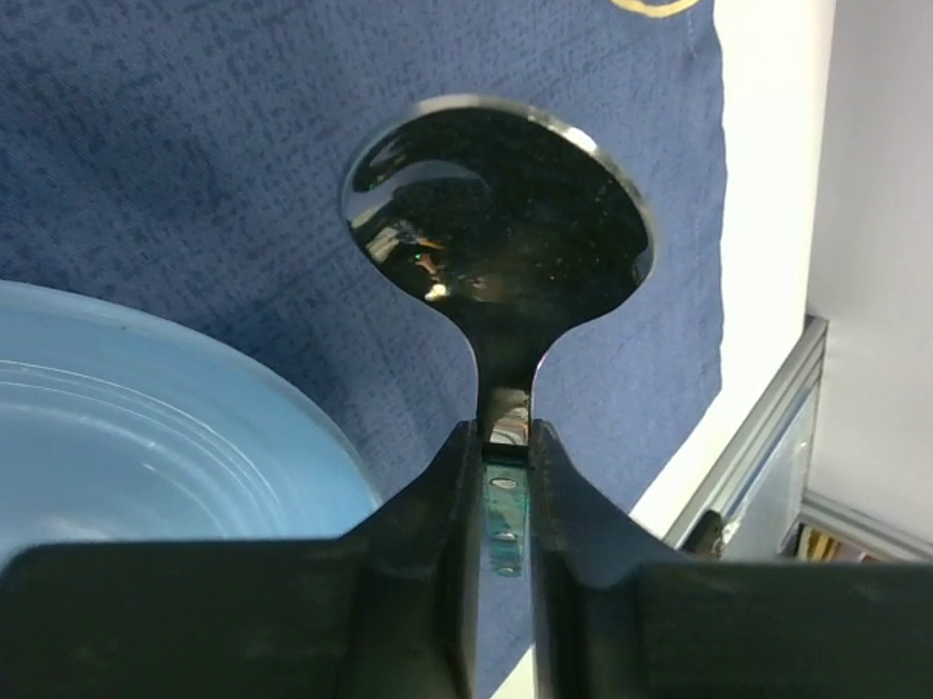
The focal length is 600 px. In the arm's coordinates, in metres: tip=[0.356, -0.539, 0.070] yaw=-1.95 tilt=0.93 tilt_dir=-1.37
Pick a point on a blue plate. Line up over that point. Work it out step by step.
Blue plate: at (145, 430)
Spot straight below the gripper: (404, 388)
Error right in the image ≈ -0.068 m
Error up in the image ≈ 0.020 m, after correcting for the viewing angle (in raw pixels, the point is below the landing spot)
Image right, in the arm's axes = (cos(yaw), sin(yaw)) = (cos(-1.95), sin(-1.95)) = (-0.370, -0.929)
Image up, in the arm's axes = (-sin(yaw), cos(yaw)) = (0.929, -0.370)
Move = error right × image right + error up × image up = -0.068 × (-0.370, -0.929) + 0.020 × (0.929, -0.370) = (0.044, 0.056) m
Goal = tip + move = (0.356, -0.539) + (0.044, 0.056) = (0.400, -0.483) m
Distance to move = √(0.044² + 0.056²) = 0.071 m
Lined up before the move (within 0.02 m)? 0.071 ≥ 0.02, so no
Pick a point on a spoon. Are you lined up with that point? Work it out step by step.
Spoon: at (487, 207)
Spot straight below the gripper: (404, 388)
Error right in the image ≈ -0.015 m, after correcting for the viewing angle (in raw pixels, the point is right of the landing spot)
Error up in the image ≈ 0.059 m
Image right, in the arm's axes = (cos(yaw), sin(yaw)) = (cos(-1.95), sin(-1.95)) = (-0.370, -0.929)
Image up, in the arm's axes = (-sin(yaw), cos(yaw)) = (0.929, -0.370)
Move = error right × image right + error up × image up = -0.015 × (-0.370, -0.929) + 0.059 × (0.929, -0.370) = (0.060, -0.008) m
Goal = tip + move = (0.356, -0.539) + (0.060, -0.008) = (0.416, -0.547) m
Distance to move = √(0.060² + (-0.008)²) = 0.061 m
Lined up (within 0.02 m)? 0.061 ≥ 0.02, so no
